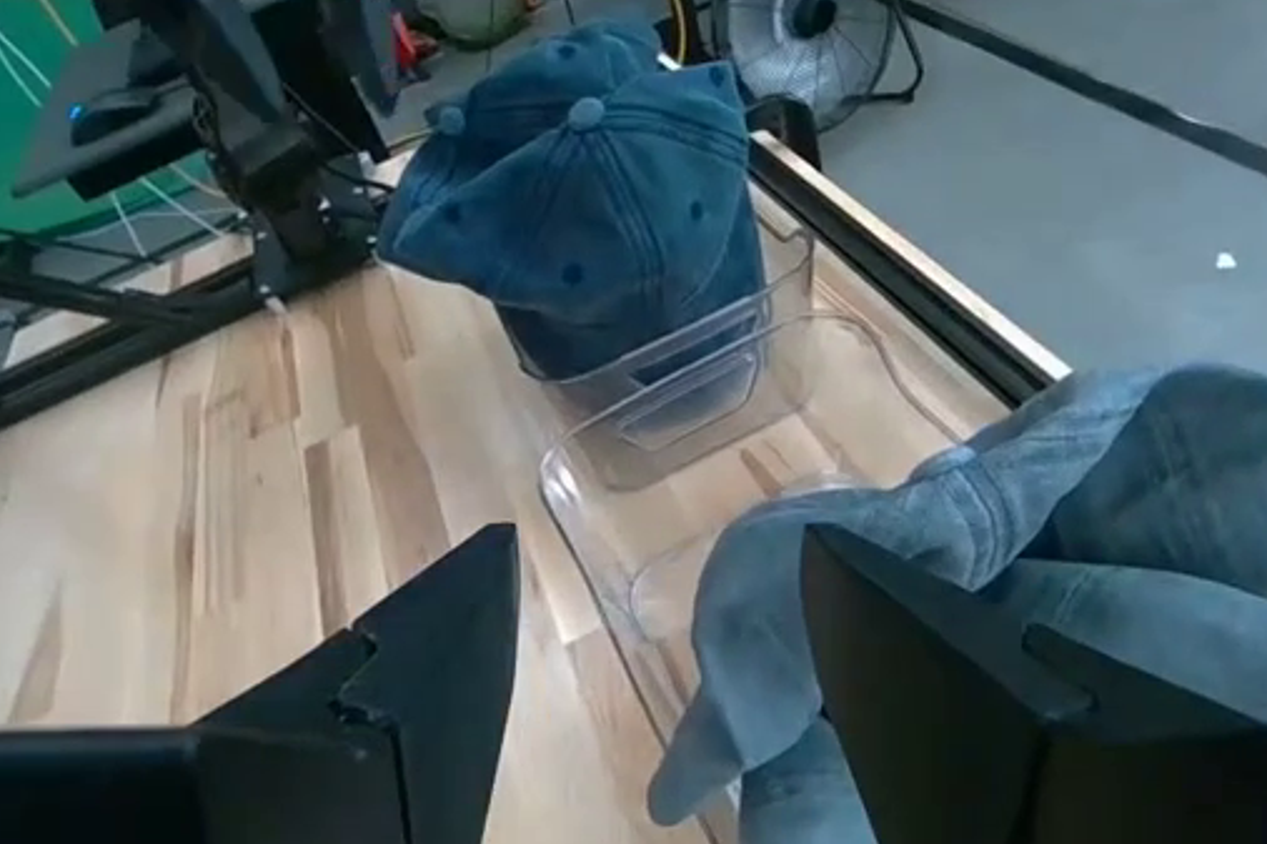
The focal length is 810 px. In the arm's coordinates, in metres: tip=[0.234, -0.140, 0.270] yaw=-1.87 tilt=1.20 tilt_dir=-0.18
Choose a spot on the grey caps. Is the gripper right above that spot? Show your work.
Grey caps: at (1107, 527)
Going straight down, the gripper lands: below the picture
Gap right in the picture ≈ 0.107 m
Gap up in the picture ≈ 0.087 m
Picture right, in the arm's axes = (cos(yaw), sin(yaw)) = (cos(-1.87), sin(-1.87)) = (-0.295, -0.956)
Picture up, in the arm's axes = (-sin(yaw), cos(yaw)) = (0.956, -0.295)
Move = gap right * picture right + gap up * picture up = 0.107 * (-0.295, -0.956) + 0.087 * (0.956, -0.295) = (0.052, -0.128) m
Goal = tip + move = (0.234, -0.140) + (0.052, -0.128) = (0.286, -0.268) m
Distance to move = sqrt(0.052^2 + (-0.128)^2) = 0.138 m
Lined up (within 0.02 m)? 0.138 >= 0.02, so no
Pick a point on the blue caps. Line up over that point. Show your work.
Blue caps: at (594, 201)
Going straight down, the gripper lands: below the picture
Gap right in the picture ≈ -0.040 m
Gap up in the picture ≈ 0.270 m
Picture right, in the arm's axes = (cos(yaw), sin(yaw)) = (cos(-1.87), sin(-1.87)) = (-0.295, -0.956)
Picture up, in the arm's axes = (-sin(yaw), cos(yaw)) = (0.956, -0.295)
Move = gap right * picture right + gap up * picture up = -0.040 * (-0.295, -0.956) + 0.270 * (0.956, -0.295) = (0.270, -0.041) m
Goal = tip + move = (0.234, -0.140) + (0.270, -0.041) = (0.504, -0.181) m
Distance to move = sqrt(0.270^2 + (-0.041)^2) = 0.273 m
Lined up to begin with (within 0.02 m)? 0.273 >= 0.02, so no
